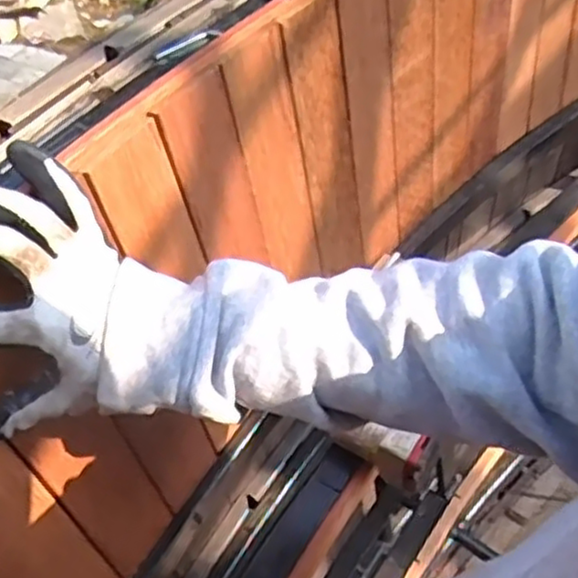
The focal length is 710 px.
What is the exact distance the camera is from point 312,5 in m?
0.550

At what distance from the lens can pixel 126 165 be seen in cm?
45.6

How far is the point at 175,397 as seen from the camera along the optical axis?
0.406 metres

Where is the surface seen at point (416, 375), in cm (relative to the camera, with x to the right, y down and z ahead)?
(7.0, 4.7, 40.1)

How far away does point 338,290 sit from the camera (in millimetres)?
419

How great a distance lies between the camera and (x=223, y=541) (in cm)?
81.7

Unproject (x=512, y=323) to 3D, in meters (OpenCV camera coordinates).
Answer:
(0.117, 0.018, 0.388)

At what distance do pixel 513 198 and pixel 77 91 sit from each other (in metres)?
0.803

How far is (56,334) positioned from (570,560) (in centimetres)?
26.1

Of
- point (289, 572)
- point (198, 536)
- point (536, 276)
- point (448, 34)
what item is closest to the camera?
point (536, 276)

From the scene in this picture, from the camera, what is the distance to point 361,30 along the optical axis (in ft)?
2.000

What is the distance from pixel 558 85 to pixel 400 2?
398mm

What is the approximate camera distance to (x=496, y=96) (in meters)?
0.872

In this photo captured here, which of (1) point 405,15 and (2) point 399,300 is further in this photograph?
(1) point 405,15

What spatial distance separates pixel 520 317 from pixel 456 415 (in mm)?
67

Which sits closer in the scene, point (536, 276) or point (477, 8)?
point (536, 276)

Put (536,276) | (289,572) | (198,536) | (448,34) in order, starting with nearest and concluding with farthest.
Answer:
1. (536,276)
2. (289,572)
3. (448,34)
4. (198,536)

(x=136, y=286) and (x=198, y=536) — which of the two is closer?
(x=136, y=286)

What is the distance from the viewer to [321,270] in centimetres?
70.7

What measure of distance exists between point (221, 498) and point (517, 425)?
0.502 meters

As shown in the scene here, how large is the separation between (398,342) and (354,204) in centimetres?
34.0

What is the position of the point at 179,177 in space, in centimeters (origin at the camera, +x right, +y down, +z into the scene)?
(-7.9, -8.0, 50.3)

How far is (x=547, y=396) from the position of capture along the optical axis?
1.291 ft
